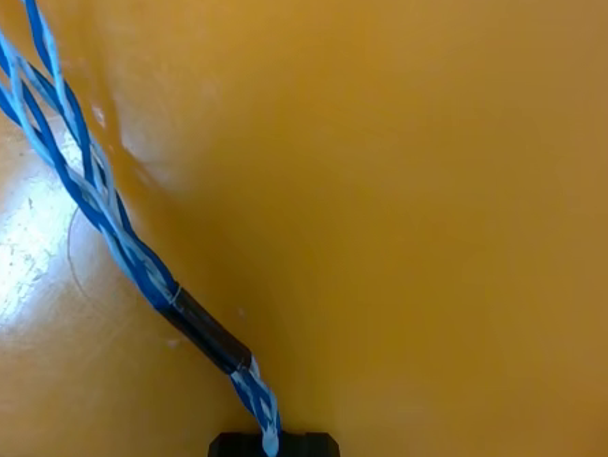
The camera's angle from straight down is 25°.
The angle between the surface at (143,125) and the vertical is 90°.
